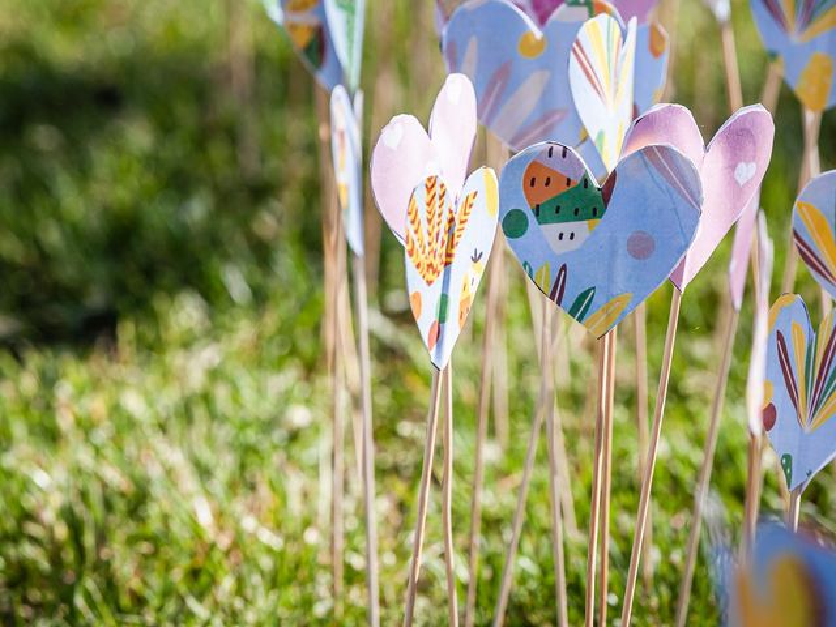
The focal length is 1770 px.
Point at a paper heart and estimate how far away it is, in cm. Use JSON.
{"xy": [448, 256], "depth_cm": 71.3}
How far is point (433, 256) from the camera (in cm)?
70.9
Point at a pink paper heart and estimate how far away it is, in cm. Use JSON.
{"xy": [713, 166], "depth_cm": 71.7}
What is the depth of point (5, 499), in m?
1.066
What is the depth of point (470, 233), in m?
0.715
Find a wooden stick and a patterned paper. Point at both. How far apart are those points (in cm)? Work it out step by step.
Wooden stick: pixel (553, 470), depth ≈ 81.3 cm
Patterned paper: pixel (759, 331), depth ≈ 82.0 cm
Difference in the image plane ≈ 11.6 cm
Depth difference = 82.0 − 81.3 = 0.7 cm
Distance = √(difference in the image plane² + depth difference²) = √(11.6² + 0.7²) = 11.6 cm
